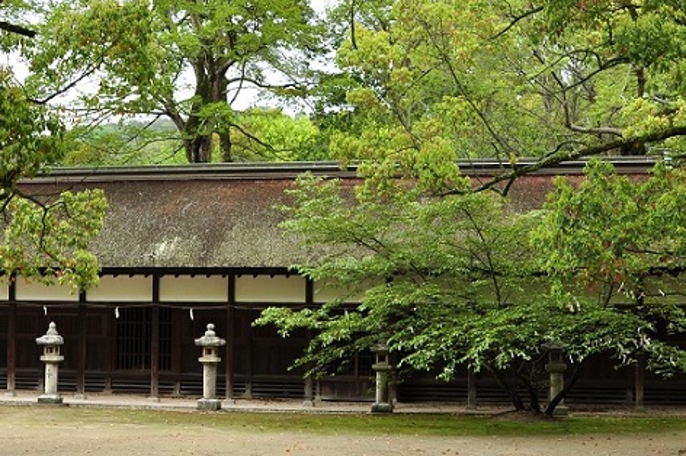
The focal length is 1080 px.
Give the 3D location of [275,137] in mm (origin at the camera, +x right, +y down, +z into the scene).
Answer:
(-1833, -2451, 29074)

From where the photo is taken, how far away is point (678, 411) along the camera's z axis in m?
18.6

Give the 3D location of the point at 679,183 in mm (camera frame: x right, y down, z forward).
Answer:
(3403, -450, 11125)

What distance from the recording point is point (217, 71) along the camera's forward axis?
2802cm

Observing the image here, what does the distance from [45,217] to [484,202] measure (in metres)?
5.91

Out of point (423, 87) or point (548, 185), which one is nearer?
point (548, 185)

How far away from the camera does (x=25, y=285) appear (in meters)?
20.9

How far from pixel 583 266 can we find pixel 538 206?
29.7ft

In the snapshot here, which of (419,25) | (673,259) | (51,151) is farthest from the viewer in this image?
(419,25)

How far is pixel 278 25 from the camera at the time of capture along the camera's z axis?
2659 centimetres

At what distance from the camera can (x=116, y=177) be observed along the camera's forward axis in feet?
74.1

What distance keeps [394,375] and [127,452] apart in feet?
22.9

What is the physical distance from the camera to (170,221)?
20813mm

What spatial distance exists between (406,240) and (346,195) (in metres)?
5.17

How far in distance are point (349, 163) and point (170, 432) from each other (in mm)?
4817

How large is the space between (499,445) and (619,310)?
4291mm

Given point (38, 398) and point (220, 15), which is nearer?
point (38, 398)

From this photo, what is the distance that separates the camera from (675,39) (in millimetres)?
11156

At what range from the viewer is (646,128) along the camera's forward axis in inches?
668

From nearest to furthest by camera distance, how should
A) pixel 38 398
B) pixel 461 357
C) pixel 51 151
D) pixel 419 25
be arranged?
pixel 51 151
pixel 461 357
pixel 38 398
pixel 419 25

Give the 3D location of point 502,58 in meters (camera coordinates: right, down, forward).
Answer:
(3.79, -4.05, 26.03)

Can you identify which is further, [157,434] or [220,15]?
[220,15]

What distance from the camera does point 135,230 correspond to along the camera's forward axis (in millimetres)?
20703
